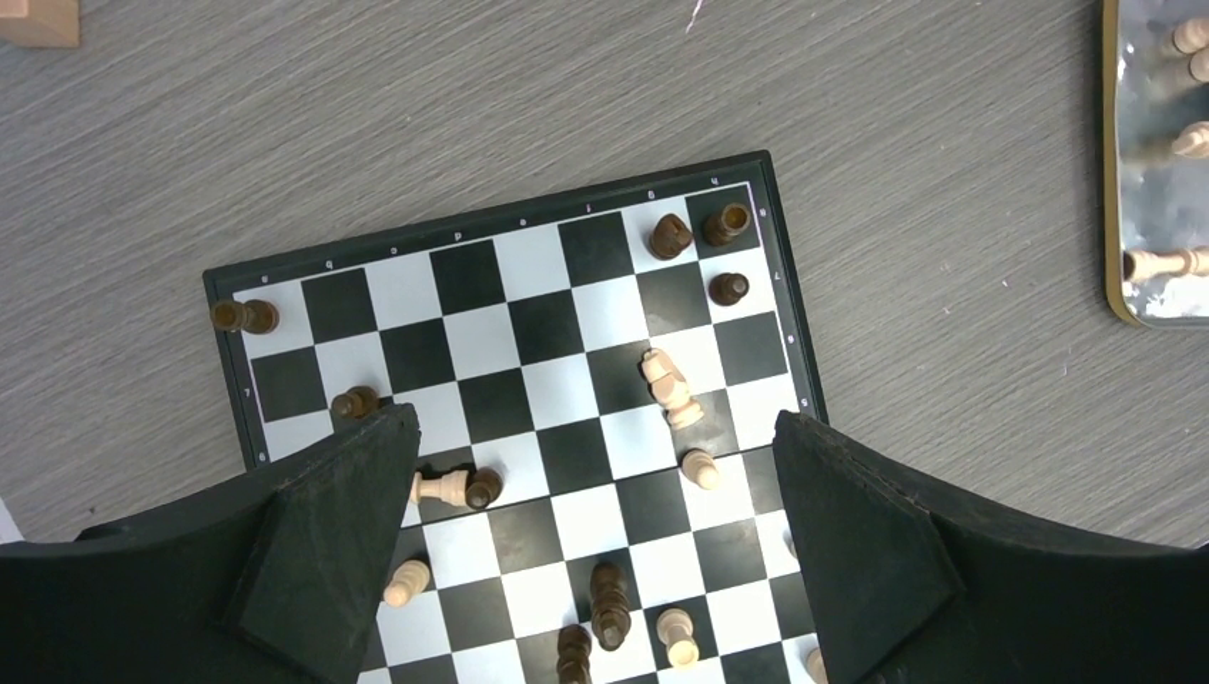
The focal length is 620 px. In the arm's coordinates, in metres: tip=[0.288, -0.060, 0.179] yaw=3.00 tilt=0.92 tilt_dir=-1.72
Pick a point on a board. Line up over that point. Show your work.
Board: at (542, 328)
Going straight down, the gripper lands at: (593, 395)
Gap right in the image ≈ -0.025 m
Gap up in the image ≈ 0.032 m
Image right, in the arm's axes = (cos(yaw), sin(yaw)) = (cos(3.00), sin(3.00)) = (-0.990, 0.141)
Image up, in the arm's axes = (-sin(yaw), cos(yaw)) = (-0.141, -0.990)
Move = gap right × image right + gap up × image up = -0.025 × (-0.990, 0.141) + 0.032 × (-0.141, -0.990) = (0.020, -0.035) m
Target = tip + move = (0.288, -0.060) + (0.020, -0.035) = (0.308, -0.095) m
Length of the move = √(0.020² + (-0.035)²) = 0.040 m
Already lined up (within 0.02 m)? 0.040 ≥ 0.02, so no
